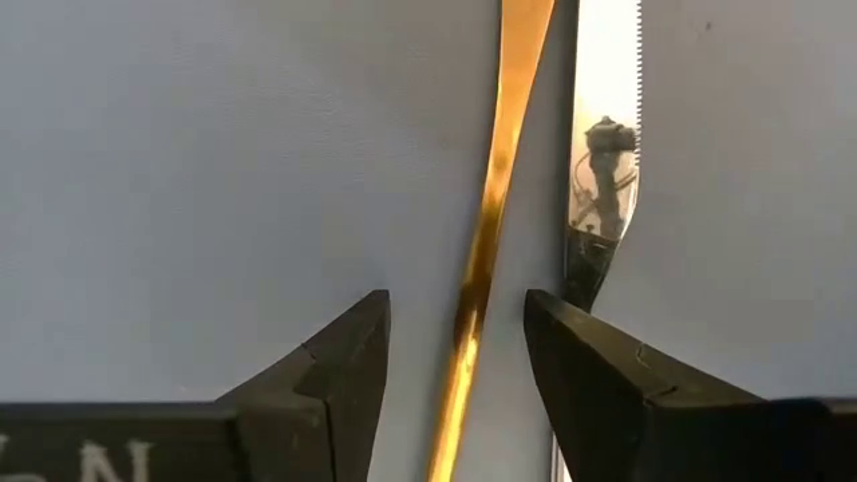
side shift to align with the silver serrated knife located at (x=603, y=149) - right by 3 cm
